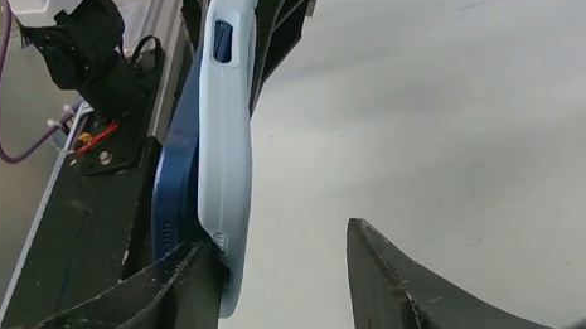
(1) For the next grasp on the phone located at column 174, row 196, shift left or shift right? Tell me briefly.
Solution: It's left for the phone located at column 174, row 196.
